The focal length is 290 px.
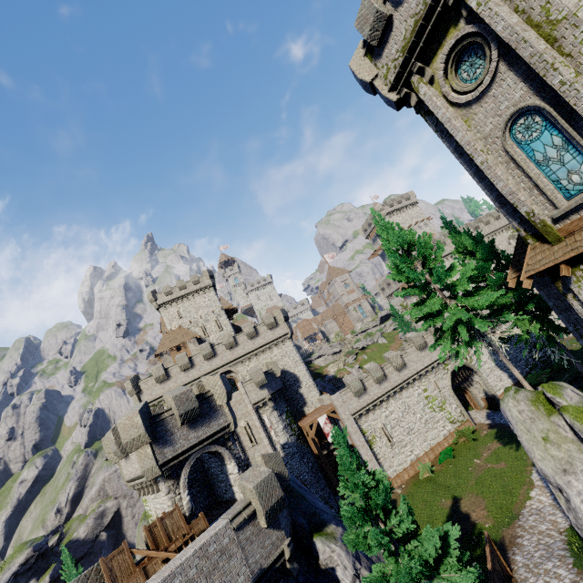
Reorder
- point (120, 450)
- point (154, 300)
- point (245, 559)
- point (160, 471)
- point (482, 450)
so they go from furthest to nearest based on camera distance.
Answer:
1. point (154, 300)
2. point (482, 450)
3. point (120, 450)
4. point (160, 471)
5. point (245, 559)

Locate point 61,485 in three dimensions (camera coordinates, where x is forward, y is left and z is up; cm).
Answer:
(6962, 5494, -4624)

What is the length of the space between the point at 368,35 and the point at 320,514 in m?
25.8

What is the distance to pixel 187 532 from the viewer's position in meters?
14.8

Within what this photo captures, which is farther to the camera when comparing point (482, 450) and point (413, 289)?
point (482, 450)

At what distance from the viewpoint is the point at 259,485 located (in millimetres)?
13797

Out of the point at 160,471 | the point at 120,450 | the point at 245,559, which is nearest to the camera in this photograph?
the point at 245,559

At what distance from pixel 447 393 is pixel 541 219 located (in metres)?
28.9

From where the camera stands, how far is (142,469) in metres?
15.7

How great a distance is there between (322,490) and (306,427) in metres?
7.23

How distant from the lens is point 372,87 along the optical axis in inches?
630

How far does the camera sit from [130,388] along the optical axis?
112 ft

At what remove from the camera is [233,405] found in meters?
32.4

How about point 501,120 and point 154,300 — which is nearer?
point 501,120

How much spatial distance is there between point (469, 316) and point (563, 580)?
474 inches

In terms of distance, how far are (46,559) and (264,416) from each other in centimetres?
5291

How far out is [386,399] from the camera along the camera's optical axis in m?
33.1

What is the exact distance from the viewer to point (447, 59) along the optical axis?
12.7 meters

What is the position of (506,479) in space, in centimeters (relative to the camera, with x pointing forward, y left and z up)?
(2323, -1717, -1499)

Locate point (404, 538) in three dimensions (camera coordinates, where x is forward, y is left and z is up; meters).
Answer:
(12.45, -4.85, -10.57)

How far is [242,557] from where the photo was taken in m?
12.5

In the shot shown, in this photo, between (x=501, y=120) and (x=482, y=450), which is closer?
(x=501, y=120)

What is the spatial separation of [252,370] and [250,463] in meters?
9.44
